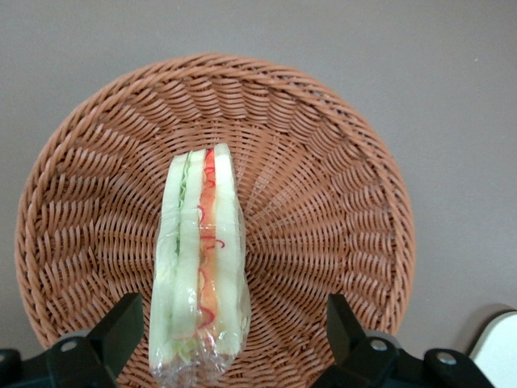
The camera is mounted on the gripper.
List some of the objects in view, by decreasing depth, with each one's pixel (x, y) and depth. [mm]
1. brown wicker basket: [325, 204]; 270 mm
2. wrapped sandwich: [200, 306]; 165 mm

